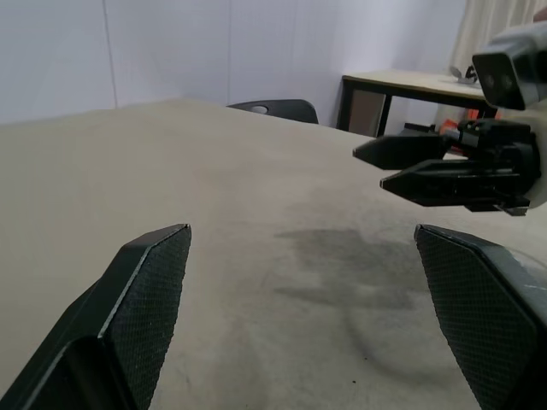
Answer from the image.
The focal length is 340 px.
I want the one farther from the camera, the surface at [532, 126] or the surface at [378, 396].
the surface at [532, 126]
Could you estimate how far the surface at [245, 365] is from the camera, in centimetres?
18.1 cm
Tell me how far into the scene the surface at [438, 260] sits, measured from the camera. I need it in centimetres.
9.2 cm
